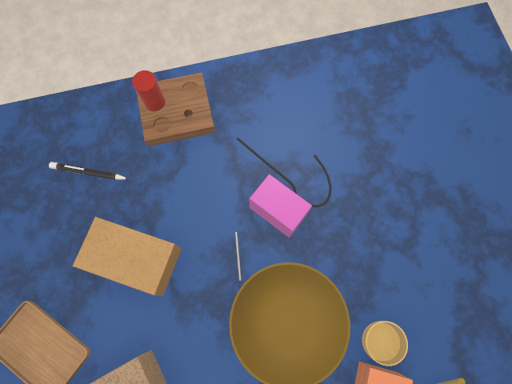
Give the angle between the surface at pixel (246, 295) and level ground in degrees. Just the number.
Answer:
59
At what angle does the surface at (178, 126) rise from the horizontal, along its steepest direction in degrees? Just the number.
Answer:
0
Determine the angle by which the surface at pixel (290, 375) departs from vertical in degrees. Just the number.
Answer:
34
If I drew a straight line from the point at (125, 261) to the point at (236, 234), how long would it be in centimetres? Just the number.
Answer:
15.9
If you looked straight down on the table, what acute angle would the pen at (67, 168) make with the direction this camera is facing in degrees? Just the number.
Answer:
80
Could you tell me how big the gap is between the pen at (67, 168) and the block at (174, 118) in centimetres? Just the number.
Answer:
6.0
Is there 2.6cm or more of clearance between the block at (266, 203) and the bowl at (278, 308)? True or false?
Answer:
True
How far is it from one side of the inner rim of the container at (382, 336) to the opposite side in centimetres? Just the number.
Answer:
5.2
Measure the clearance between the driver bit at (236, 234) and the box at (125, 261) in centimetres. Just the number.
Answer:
8.0
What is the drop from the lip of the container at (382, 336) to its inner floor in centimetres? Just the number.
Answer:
2.0
